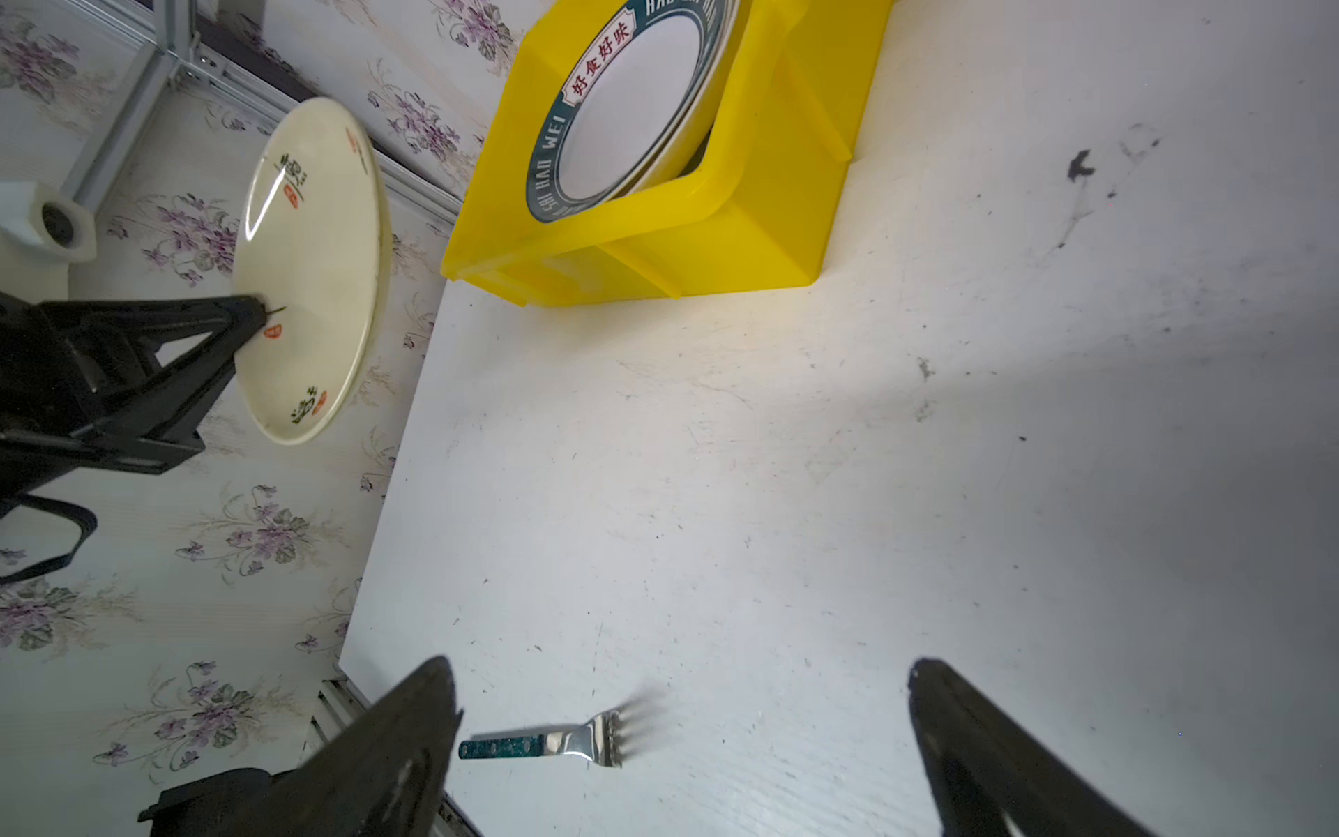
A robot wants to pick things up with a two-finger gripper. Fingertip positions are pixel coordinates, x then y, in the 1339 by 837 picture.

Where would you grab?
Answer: [[529, 776], [531, 715]]

